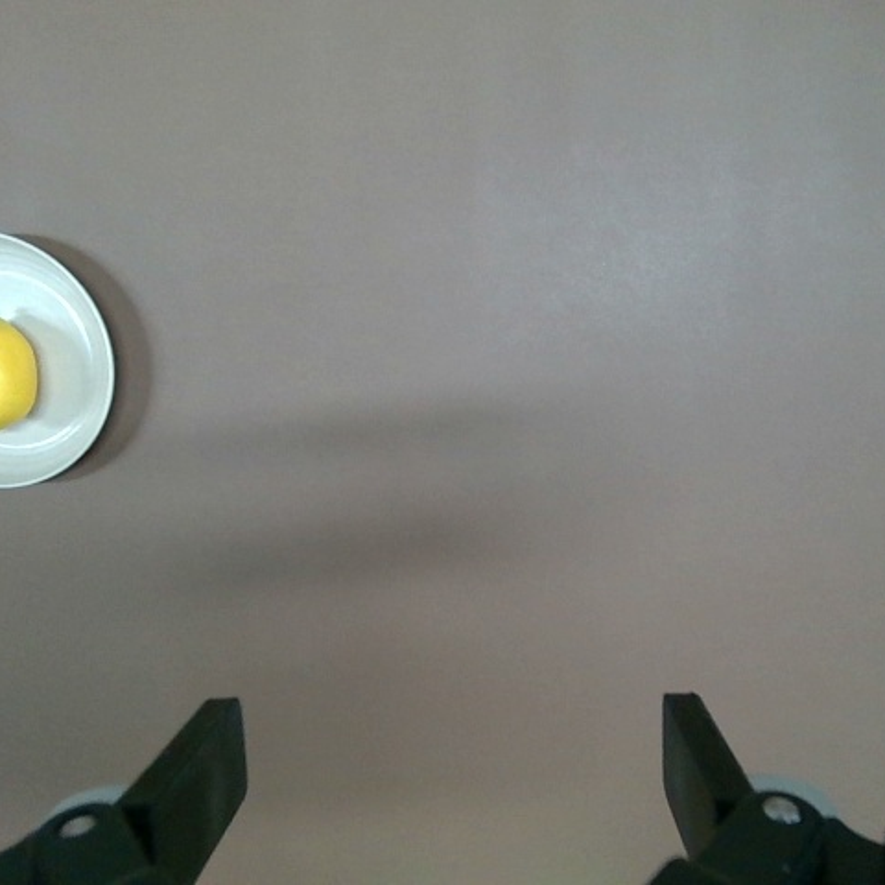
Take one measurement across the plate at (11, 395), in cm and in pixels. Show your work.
Physical size: about 19.3 cm
Opposite edges: (11, 236), (11, 487)
Size in pixels = 487 - 236 = 251 px
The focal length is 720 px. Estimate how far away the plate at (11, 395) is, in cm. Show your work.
Distance = focal length * physical size / size in pixels = 720 * 19.3 / 251 = 55.4 cm
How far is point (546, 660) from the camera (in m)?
0.60
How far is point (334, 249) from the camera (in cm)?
54.8
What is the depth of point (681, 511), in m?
0.58
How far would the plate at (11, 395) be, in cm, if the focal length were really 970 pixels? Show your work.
Distance = focal length * physical size / size in pixels = 970 * 19.3 / 251 = 74.6 cm
